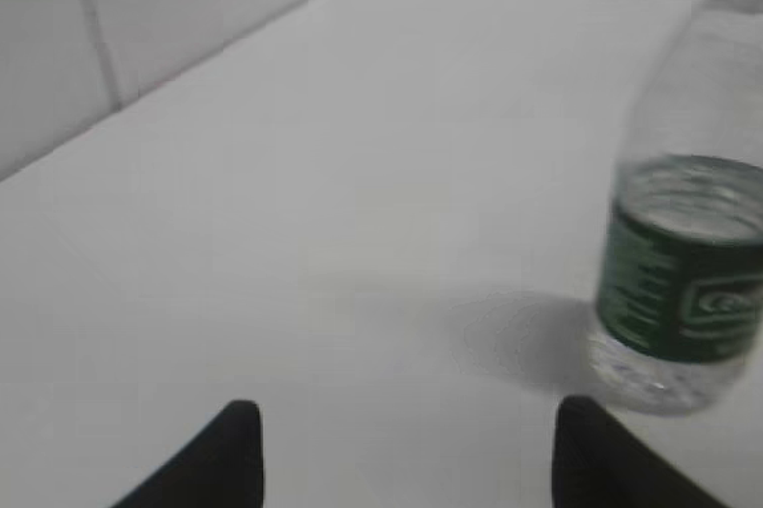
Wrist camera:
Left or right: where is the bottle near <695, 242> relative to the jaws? right
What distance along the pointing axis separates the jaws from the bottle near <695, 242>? ~8.8 centimetres
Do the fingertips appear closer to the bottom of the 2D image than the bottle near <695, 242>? yes
